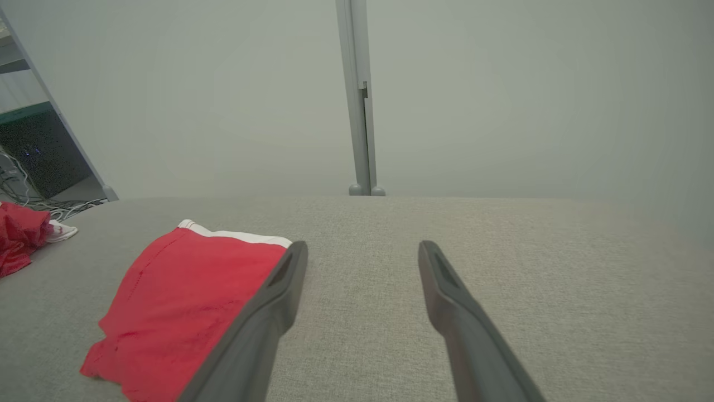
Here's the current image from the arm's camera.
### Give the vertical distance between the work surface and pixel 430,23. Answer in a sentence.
It's 24.4 centimeters up.

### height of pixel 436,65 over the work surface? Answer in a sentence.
Its height is 17.0 centimeters.

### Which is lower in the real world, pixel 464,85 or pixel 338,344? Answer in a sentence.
It's pixel 338,344.

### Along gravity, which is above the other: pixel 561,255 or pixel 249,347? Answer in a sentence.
Pixel 249,347 is higher.

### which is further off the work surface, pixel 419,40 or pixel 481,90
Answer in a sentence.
It's pixel 419,40.

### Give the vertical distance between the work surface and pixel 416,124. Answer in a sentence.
Its height is 5.1 centimeters.

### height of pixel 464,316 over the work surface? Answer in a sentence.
Its height is 14.2 centimeters.

